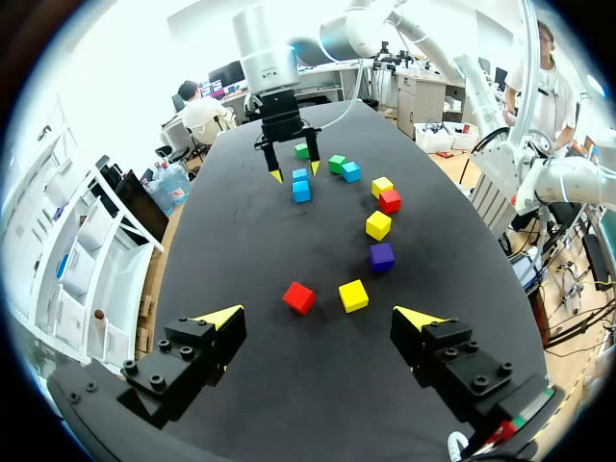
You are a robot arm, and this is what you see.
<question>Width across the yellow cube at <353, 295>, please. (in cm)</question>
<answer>Best guess: 3.2 centimetres.</answer>
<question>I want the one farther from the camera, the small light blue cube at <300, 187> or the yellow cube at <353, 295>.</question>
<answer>the small light blue cube</answer>
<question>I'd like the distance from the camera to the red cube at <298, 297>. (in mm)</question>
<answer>About 254 millimetres from the camera.</answer>
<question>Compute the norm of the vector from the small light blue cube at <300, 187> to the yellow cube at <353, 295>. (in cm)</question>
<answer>Looks like 23.8 centimetres.</answer>
